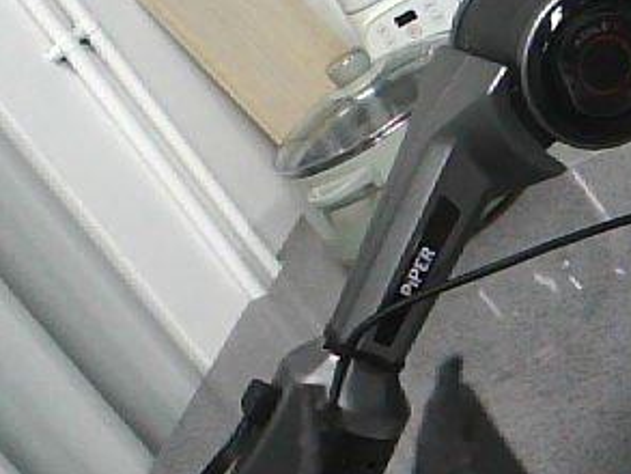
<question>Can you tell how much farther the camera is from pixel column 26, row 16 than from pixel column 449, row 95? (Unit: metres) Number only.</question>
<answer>0.656</answer>
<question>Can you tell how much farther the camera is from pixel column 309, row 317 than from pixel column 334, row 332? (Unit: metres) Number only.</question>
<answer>0.633</answer>
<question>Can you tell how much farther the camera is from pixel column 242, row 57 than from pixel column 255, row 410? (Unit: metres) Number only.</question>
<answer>0.802</answer>
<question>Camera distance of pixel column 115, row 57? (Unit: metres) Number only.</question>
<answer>1.122</answer>
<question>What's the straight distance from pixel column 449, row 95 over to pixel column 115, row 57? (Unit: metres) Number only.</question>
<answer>0.773</answer>
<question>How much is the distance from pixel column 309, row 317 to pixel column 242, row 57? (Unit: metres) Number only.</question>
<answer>0.380</answer>
